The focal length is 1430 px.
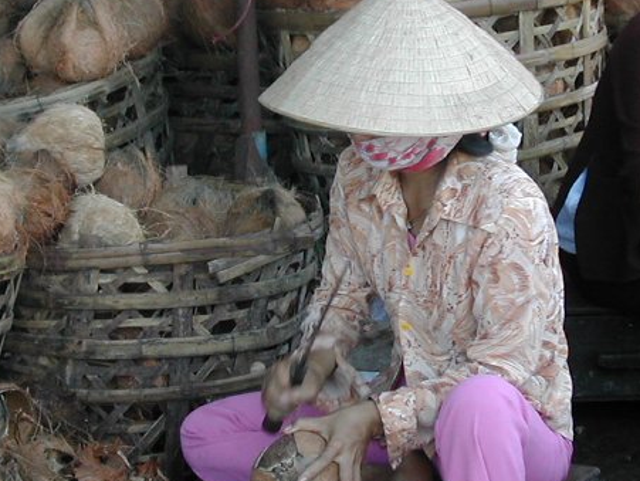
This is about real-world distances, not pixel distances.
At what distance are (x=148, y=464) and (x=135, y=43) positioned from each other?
1.26m

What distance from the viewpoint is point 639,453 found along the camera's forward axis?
11.8 feet

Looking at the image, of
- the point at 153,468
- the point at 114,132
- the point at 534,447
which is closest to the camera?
the point at 534,447

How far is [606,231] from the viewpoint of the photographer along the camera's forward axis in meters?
3.43

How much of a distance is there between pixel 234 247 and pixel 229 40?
1042mm

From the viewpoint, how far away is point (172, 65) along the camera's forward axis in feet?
14.1

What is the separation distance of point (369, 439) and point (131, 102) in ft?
5.28

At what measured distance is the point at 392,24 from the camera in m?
2.68

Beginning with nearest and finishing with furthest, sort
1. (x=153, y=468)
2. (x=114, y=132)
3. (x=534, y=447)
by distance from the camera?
(x=534, y=447)
(x=153, y=468)
(x=114, y=132)

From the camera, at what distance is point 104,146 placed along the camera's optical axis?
3590 millimetres

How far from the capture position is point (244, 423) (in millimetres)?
2968

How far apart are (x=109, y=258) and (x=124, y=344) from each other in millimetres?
196

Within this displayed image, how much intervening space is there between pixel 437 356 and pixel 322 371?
0.23 m

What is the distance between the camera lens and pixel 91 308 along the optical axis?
320cm

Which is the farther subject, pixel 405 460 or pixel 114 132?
pixel 114 132

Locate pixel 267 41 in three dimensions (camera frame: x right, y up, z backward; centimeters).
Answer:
(-15, 57, -408)

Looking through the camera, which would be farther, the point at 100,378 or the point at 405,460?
the point at 100,378

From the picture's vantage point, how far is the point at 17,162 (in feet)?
11.0

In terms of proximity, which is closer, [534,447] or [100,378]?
[534,447]

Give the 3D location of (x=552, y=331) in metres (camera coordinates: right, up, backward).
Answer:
(0.45, -0.17, -2.72)

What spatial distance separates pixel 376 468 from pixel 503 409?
384 mm

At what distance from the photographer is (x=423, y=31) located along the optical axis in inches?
105

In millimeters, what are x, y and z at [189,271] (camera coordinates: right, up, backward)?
(-291, -70, -3212)
